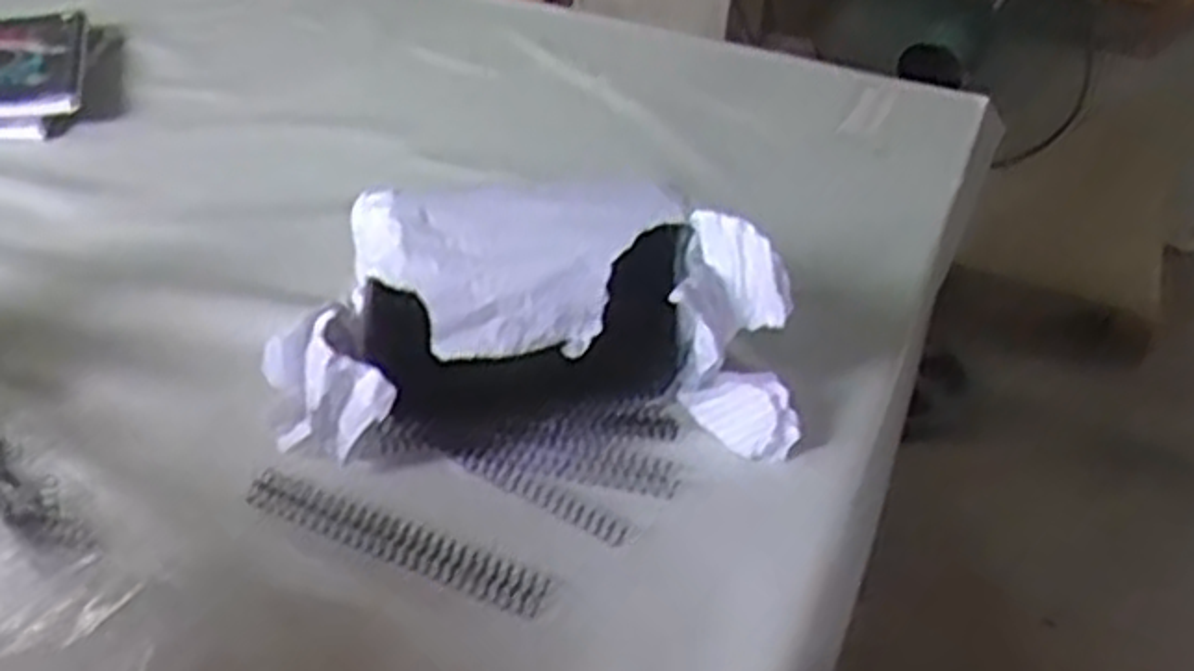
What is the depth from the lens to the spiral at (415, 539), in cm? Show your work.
Edges: (252, 482), (549, 603)
Actual span across the line of sight: about 15.9 cm
Apparent span = sqrt((549 - 252)^2 + (603 - 482)^2) = 321 px
Focal length: about 1190 px
Distance from the camera = focal length * actual span / apparent span = 1190 * 15.9 / 321 = 58.9 cm
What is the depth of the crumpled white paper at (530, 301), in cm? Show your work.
Edges: (294, 325), (786, 325)
Actual span across the line of sight: about 26.5 cm
Apparent span = 786 - 294 = 492 px
Distance from the camera = focal length * actual span / apparent span = 1190 * 26.5 / 492 = 64.1 cm
